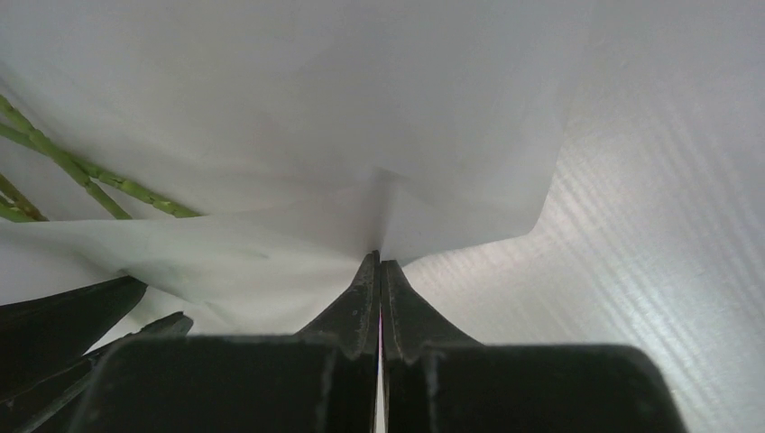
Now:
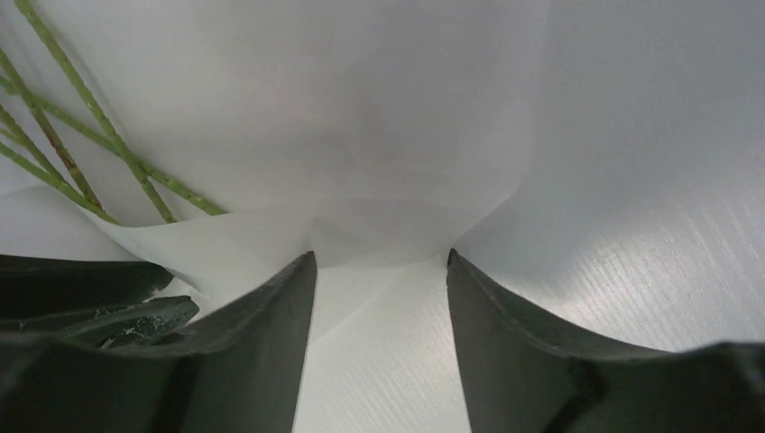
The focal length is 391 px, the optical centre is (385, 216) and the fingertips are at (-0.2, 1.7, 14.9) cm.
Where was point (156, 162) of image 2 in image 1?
[99, 162]
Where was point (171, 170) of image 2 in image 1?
[121, 171]
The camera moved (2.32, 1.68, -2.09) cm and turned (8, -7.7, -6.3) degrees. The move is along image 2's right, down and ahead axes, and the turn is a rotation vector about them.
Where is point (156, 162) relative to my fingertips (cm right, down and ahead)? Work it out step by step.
Match in image 1: (99, 162)
Lens distortion: small
Corrected for the turn = (99, 162) rotated by (-8, 7.7, 6.3) degrees = (180, 194)
Parallax in y = 194 - 162 = 32 px
Pixels from centre = 194 - 216 = -22 px
Depth = (focal length × move down - pixels from centre × move ahead) / parallax = (391 × 1.68 - (-22) × (-2.09)) / 32 = (656.88 - 45.98) / 32 = 610.9 / 32 = 19.1 cm
Right of the camera = (x - centre x) × depth / focal length = (156 - 385) × 19.1 / 391 = -11.2 cm
Down from the camera = (y - centre y) × depth / focal length = (162 - 216) × 19.1 / 391 = -2.6 cm
Offset = (right, down, depth) - fingertips = (-11.2, -2.6, 19.1) - (-0.2, 1.7, 14.9) = (-11.0, -4.3, 4.2) cm
Between the fingers? no
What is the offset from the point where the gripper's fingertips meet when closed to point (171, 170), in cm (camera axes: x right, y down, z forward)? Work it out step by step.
Match in image 1: (121, 171)
Lens distortion: small
Corrected for the turn = (121, 171) rotated by (-8, 7.7, 6.3) degrees = (197, 204)
Parallax in y = 204 - 170 = 34 px
Pixels from centre = 204 - 216 = -12 px
Depth = (focal length × move down - pixels from centre × move ahead) / parallax = (391 × 1.68 - (-12) × (-2.09)) / 34 = (656.88 - 25.08) / 34 = 631.8 / 34 = 18.6 cm
Right of the camera = (x - centre x) × depth / focal length = (171 - 385) × 18.6 / 391 = -10.2 cm
Down from the camera = (y - centre y) × depth / focal length = (170 - 216) × 18.6 / 391 = -2.2 cm
Offset = (right, down, depth) - fingertips = (-10.2, -2.2, 18.6) - (-0.2, 1.7, 14.9) = (-10.0, -3.9, 3.7) cm
Between the fingers? no
